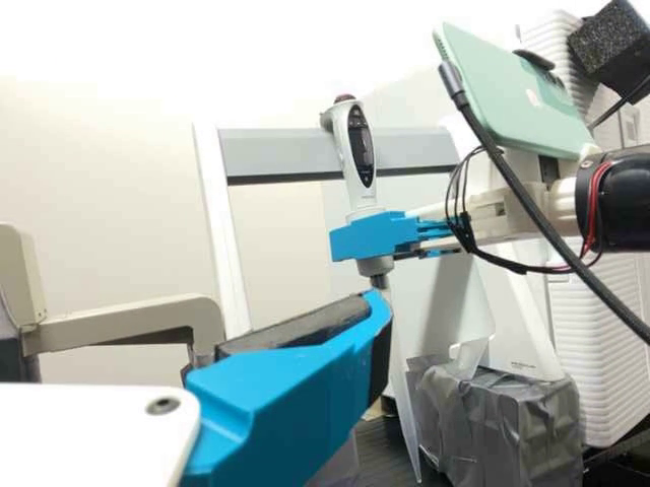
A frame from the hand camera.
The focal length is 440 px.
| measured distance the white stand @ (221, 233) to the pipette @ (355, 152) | 13.7 cm |
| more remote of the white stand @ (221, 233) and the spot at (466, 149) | The spot at (466, 149) |
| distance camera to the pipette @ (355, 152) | 39.1 cm |
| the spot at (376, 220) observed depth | 34.9 cm |
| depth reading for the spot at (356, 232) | 36.4 cm |
